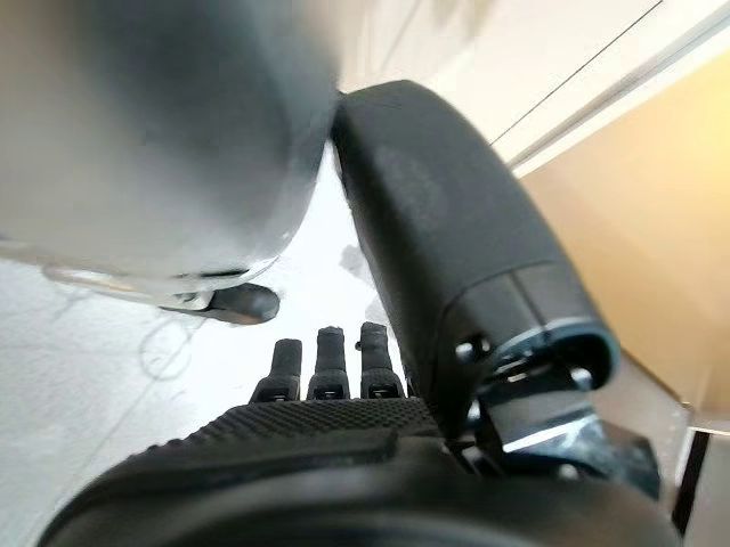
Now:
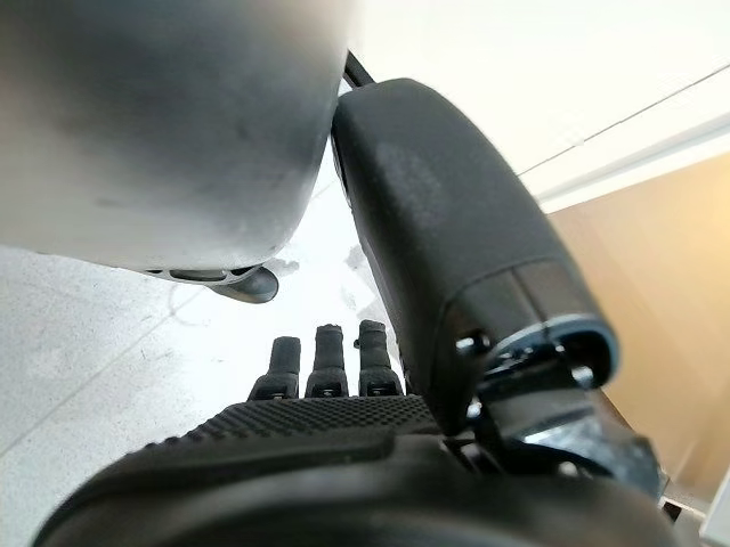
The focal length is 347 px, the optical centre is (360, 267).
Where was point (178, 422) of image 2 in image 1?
hidden
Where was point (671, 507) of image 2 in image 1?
[700, 437]
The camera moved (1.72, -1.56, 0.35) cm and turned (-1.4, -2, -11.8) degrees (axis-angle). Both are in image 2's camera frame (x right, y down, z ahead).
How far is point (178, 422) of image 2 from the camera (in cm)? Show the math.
In image 1: hidden, so can't triangulate
Depth ~ 58.5 cm
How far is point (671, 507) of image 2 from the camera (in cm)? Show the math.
In image 1: (700, 437)
Lens distortion: small
Corrected for the turn = (700, 437) rotated by (1.4, 2, 11.8) degrees = (677, 500)
Shift in y = 500 - 507 = -7 px, too small to triangulate
Depth ~ 82.3 cm
